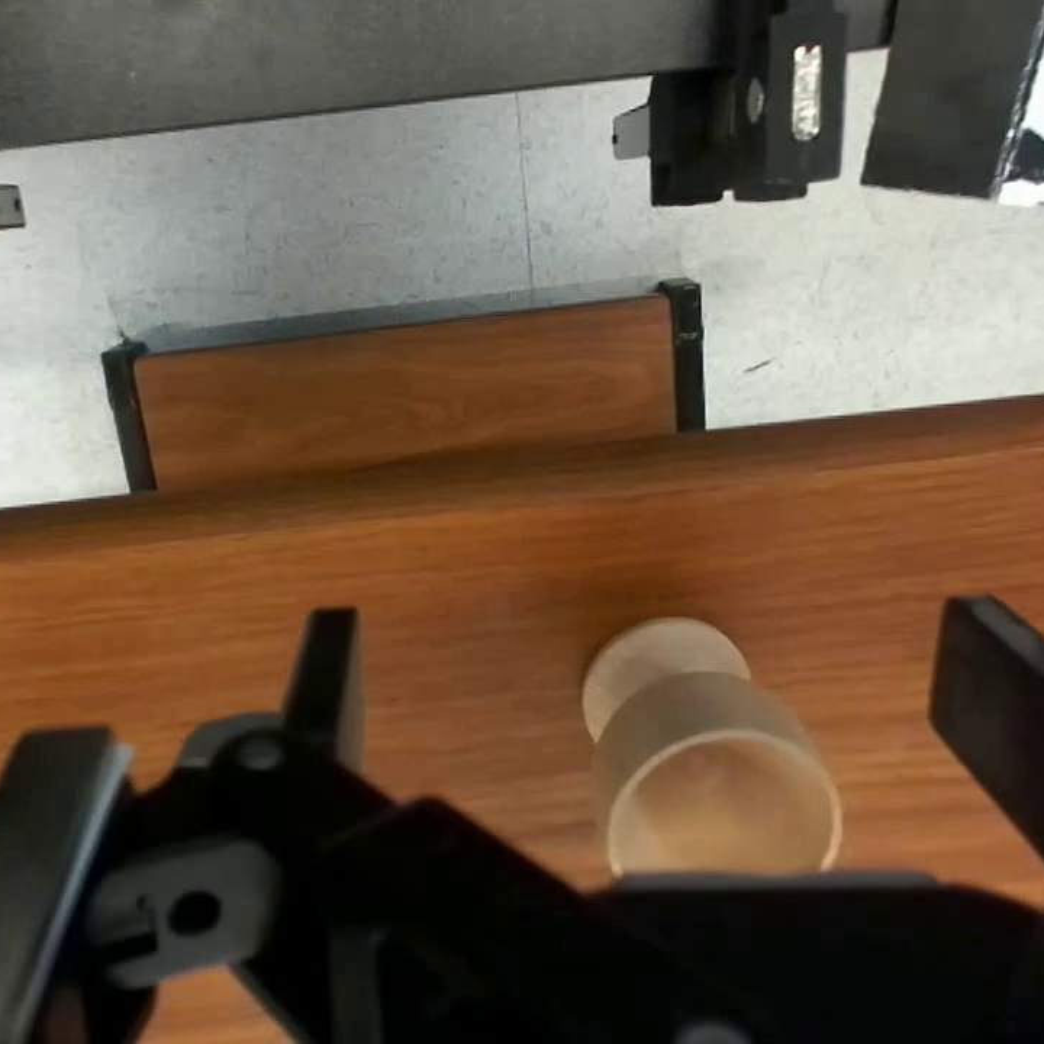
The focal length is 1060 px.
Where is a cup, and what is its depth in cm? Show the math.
Position in the image: (705, 747)
Edges: (591, 768), (808, 734)
Apparent size = sqrt((808 - 591)^2 + (768 - 734)^2) = 220 px
Physical size ≈ 4.3 cm
Distance = focal length * physical size / apparent size = 1060 * 4.3 / 220 = 20.7 cm
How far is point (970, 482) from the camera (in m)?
0.248
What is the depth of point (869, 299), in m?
0.992
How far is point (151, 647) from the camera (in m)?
0.262
